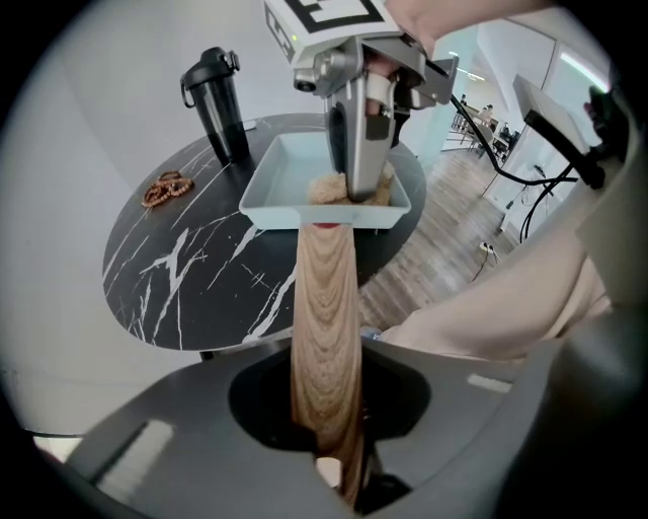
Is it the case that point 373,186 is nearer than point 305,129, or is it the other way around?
point 373,186

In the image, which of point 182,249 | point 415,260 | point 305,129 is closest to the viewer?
point 182,249

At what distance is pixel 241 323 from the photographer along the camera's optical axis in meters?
0.116

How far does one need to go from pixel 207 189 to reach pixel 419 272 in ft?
3.625

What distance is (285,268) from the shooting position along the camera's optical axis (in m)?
0.142

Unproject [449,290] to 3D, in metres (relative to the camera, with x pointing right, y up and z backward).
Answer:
(0.835, -0.215, -0.837)

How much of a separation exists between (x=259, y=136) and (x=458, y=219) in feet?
5.425

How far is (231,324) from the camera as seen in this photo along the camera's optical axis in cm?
11.5

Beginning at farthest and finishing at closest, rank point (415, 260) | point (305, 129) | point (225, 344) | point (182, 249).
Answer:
point (415, 260) → point (305, 129) → point (182, 249) → point (225, 344)

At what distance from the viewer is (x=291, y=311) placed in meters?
0.122

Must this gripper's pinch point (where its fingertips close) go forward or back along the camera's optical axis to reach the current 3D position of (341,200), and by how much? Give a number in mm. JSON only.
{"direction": "forward", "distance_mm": 34}

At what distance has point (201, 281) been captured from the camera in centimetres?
13.4

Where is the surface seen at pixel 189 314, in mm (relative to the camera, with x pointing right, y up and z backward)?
(-130, -56, -116)

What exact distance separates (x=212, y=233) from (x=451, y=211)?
176.9 cm

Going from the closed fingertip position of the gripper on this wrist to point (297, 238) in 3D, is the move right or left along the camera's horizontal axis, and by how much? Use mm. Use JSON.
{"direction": "left", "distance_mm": 35}

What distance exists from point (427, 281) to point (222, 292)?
1.082 m

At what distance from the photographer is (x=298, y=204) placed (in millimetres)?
180

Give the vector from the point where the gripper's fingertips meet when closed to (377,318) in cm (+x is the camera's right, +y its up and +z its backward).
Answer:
(28.9, -28.2, -67.5)

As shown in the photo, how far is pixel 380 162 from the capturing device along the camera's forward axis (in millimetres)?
109

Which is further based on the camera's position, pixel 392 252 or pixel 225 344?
pixel 392 252

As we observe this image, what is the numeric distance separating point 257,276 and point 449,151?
3.614 meters

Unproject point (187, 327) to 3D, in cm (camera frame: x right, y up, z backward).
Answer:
(-13.0, -6.7, -11.0)

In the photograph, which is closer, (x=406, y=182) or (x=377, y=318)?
(x=406, y=182)

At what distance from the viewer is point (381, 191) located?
0.150 metres

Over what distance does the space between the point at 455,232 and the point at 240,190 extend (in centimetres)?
153.0

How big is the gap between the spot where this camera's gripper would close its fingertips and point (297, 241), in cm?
9.1

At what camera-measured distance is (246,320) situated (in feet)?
0.384
